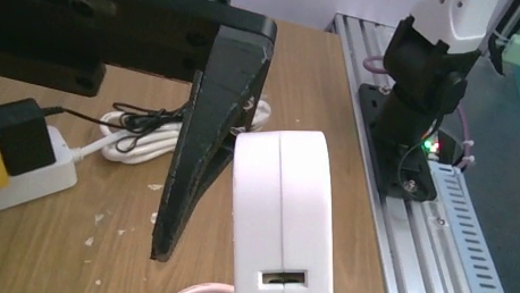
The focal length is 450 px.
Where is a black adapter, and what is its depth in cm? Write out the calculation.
Position in the image: (25, 143)
Edge pixels: (14, 102), (32, 171)
Span in pixels = sqrt((32 - 14)^2 + (171 - 102)^2) = 71 px
Real span ≈ 5.4 cm
Distance = focal length * real span / span in pixels = 450 * 5.4 / 71 = 34.2 cm
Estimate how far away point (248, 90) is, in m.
0.150
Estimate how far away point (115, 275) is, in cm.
34.7
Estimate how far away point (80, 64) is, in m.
0.181
